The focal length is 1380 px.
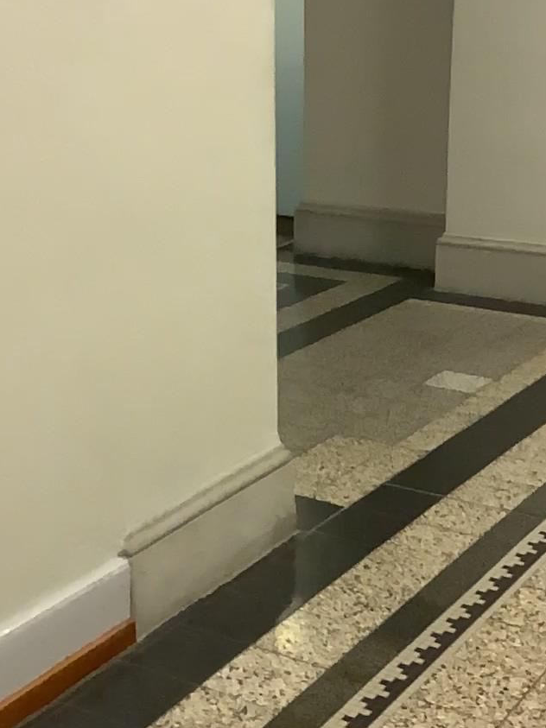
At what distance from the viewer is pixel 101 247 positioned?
290 centimetres

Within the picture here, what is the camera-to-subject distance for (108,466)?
304cm

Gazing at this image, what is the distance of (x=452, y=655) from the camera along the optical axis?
10.0 feet

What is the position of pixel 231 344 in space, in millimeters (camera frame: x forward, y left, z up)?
(3439, 103, 50)

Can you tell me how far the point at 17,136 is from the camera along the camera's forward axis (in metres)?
2.62

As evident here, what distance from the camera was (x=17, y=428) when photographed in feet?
9.05

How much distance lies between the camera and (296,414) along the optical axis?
14.7 feet

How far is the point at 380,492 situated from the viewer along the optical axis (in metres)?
3.91

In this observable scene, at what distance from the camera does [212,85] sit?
318 centimetres

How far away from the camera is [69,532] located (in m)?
2.95
